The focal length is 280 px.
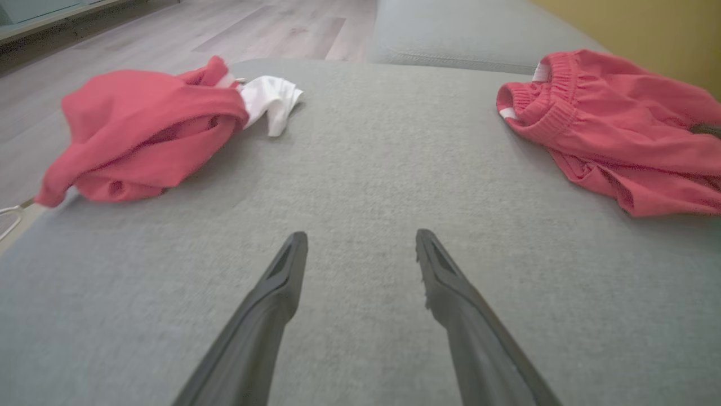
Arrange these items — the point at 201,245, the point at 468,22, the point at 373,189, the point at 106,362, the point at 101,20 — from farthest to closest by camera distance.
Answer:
the point at 101,20 → the point at 468,22 → the point at 373,189 → the point at 201,245 → the point at 106,362

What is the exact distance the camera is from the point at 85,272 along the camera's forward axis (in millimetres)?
153

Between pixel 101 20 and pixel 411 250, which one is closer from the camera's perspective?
pixel 411 250

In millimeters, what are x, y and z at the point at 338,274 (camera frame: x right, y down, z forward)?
(-12, 33, 152)

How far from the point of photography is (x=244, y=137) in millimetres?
230

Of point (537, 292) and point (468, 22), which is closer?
point (537, 292)

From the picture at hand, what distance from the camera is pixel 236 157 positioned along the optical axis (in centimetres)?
21.3

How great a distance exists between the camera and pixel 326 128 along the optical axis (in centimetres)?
24.0

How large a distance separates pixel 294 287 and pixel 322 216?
95 millimetres

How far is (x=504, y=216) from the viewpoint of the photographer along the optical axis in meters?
0.176

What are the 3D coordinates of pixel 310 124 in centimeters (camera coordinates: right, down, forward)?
(-4.4, -8.1, 24.4)

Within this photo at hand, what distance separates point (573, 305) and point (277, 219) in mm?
174

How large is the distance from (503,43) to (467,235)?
0.549 meters

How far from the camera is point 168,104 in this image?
15.8 centimetres

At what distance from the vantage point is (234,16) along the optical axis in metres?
1.944

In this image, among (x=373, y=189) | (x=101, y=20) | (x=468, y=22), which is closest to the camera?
(x=373, y=189)

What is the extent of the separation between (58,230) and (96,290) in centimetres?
7.0

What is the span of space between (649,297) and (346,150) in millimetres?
211

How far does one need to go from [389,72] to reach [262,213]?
0.854 feet

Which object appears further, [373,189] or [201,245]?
[373,189]

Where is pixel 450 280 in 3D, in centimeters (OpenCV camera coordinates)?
(2.6, 1.9, 8.0)

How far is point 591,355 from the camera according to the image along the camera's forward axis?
0.420 feet

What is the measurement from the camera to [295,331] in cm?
13.5
